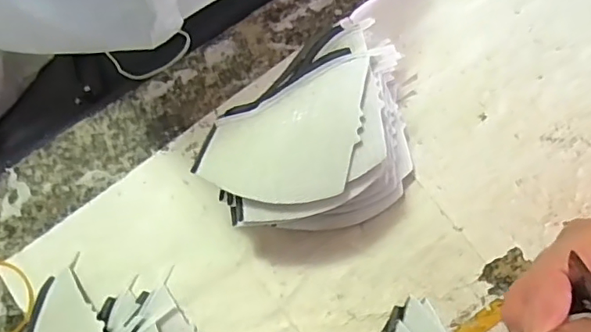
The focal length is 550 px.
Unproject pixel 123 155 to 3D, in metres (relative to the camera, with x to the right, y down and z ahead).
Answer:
(-0.103, -0.006, 0.335)

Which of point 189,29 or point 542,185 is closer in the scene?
point 542,185

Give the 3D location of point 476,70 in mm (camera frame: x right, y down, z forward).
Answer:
(112, -59, 332)

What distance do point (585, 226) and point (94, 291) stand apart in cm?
24.9

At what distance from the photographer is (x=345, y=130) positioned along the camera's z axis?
0.842ft

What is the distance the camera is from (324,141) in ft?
0.842

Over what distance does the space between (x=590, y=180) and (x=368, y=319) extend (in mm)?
150

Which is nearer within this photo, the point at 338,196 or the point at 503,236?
the point at 338,196

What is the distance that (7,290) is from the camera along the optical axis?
312 millimetres

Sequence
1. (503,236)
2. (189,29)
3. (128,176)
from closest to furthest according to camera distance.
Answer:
(503,236), (128,176), (189,29)

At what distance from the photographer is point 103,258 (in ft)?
1.032

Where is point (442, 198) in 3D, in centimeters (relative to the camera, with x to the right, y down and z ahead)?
(8.4, 1.8, 30.7)

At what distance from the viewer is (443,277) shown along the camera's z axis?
292 mm

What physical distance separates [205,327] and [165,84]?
0.496 feet

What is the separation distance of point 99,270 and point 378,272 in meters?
0.156

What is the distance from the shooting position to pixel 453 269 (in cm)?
29.3

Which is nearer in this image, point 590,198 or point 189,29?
point 590,198

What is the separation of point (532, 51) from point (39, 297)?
32.2 centimetres

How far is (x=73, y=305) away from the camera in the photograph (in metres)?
0.294

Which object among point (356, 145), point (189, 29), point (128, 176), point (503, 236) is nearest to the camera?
point (356, 145)

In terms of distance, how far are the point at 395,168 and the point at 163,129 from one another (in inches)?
5.60

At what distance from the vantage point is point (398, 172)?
30.2 centimetres

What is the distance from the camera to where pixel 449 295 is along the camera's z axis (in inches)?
11.38
